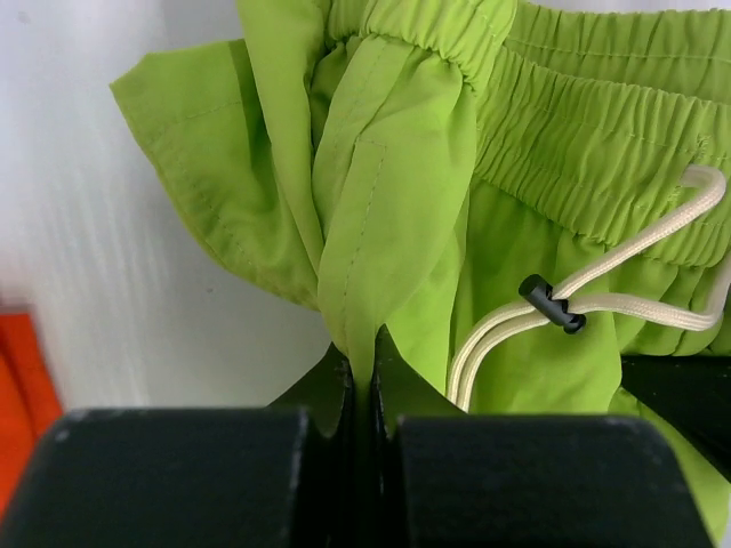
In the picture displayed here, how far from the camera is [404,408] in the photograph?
0.077 meters

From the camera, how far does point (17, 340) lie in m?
0.178

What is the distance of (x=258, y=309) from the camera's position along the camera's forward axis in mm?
205

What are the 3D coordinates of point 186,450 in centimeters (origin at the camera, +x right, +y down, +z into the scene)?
(-1.3, 1.2, 3.1)

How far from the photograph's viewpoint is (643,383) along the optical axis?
19.5 cm

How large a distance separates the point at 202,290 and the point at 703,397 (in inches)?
8.66

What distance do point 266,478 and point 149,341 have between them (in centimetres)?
18.8

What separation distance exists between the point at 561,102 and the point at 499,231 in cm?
5.7

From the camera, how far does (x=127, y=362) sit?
7.67 inches

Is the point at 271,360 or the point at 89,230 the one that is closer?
the point at 89,230

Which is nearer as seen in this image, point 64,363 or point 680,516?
point 680,516

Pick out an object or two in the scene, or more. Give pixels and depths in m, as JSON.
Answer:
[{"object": "elastic waistband", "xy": [595, 150], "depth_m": 0.171}]

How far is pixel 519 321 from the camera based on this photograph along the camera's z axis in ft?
0.561

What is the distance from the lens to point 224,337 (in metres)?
0.204

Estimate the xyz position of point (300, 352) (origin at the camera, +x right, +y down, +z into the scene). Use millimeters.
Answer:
(-32, 37, 215)

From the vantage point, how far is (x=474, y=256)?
192 millimetres

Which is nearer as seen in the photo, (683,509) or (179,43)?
(683,509)

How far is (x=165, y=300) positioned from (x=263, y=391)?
0.063 meters
